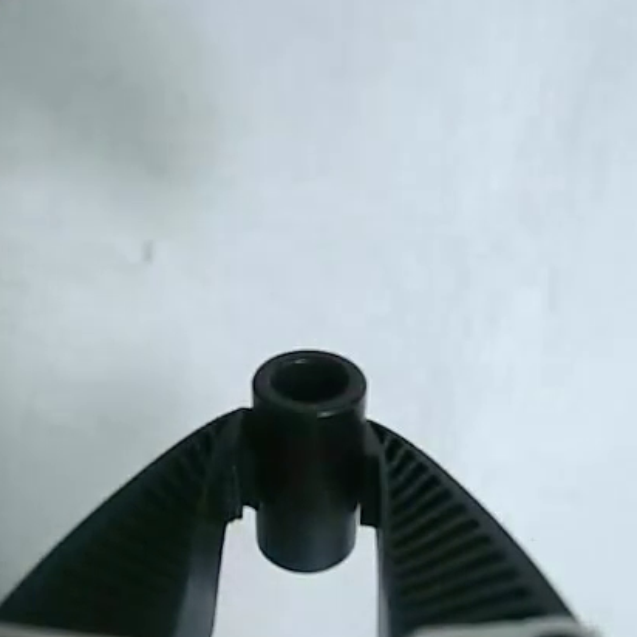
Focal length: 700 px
The actual length of the upright black sleeve at pixel (308, 492) is close to 0.044 metres.
The true width of the upright black sleeve at pixel (308, 492) is 0.022 metres.
The camera is separated from the upright black sleeve at pixel (308, 492) by 0.129 metres.
